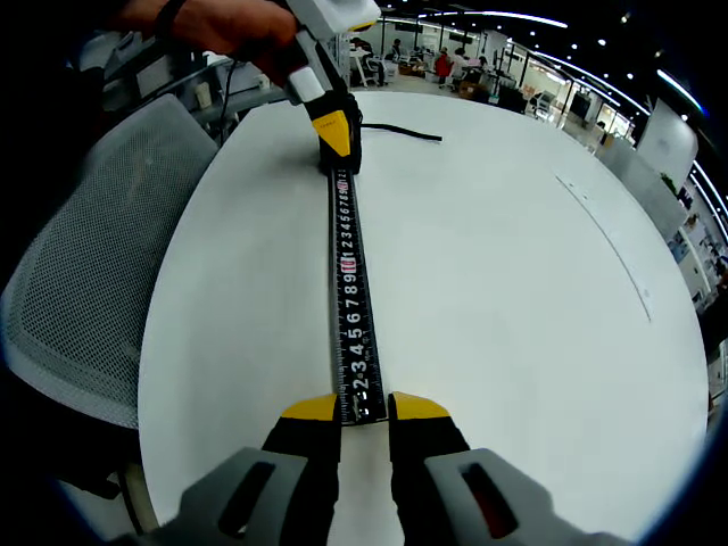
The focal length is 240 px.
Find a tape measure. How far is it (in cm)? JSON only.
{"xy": [362, 398], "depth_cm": 11.4}
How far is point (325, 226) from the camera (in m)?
0.203
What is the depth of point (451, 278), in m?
0.178
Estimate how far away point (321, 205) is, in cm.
21.9
